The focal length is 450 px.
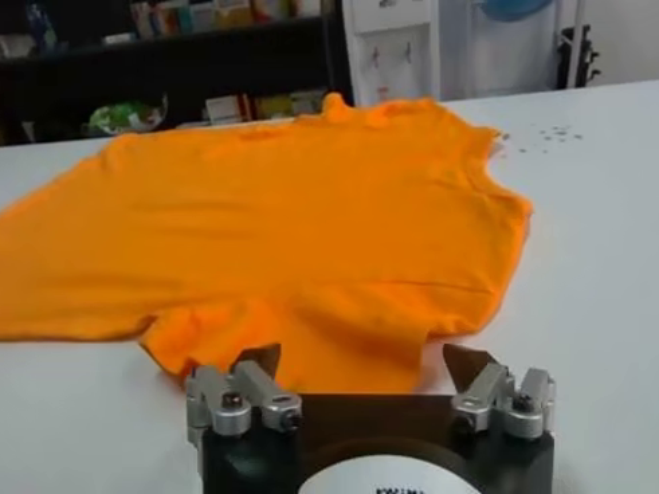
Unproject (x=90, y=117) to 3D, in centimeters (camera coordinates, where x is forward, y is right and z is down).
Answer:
(186.2, -98.8, -53.5)

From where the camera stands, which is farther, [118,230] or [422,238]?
[118,230]

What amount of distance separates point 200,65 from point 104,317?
1.797 meters

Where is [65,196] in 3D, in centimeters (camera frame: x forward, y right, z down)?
(52.8, -31.0, -5.9)

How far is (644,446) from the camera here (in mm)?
177

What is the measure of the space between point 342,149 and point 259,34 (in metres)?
1.468

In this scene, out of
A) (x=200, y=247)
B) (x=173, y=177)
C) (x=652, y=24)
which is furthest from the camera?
(x=652, y=24)

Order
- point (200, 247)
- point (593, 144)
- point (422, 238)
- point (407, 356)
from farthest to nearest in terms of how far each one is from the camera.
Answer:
point (593, 144) > point (200, 247) > point (422, 238) > point (407, 356)

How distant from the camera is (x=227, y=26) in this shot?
1.659 metres

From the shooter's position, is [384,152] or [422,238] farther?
[384,152]

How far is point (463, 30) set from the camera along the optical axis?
1.654 meters

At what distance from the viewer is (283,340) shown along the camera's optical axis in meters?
0.259

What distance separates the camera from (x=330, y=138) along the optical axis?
21.54 inches

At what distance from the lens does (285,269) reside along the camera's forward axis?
1.061 feet

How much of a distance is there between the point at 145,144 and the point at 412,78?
1.054 metres

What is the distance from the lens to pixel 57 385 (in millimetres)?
265

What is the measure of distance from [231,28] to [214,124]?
1.358ft

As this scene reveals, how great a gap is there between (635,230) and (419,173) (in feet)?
0.610

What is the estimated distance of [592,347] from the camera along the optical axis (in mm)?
223

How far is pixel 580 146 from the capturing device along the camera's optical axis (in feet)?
1.376

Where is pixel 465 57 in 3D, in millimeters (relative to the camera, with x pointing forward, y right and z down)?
(1704, 525, -734)

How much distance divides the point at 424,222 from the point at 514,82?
5.381ft

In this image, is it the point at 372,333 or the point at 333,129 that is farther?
the point at 333,129
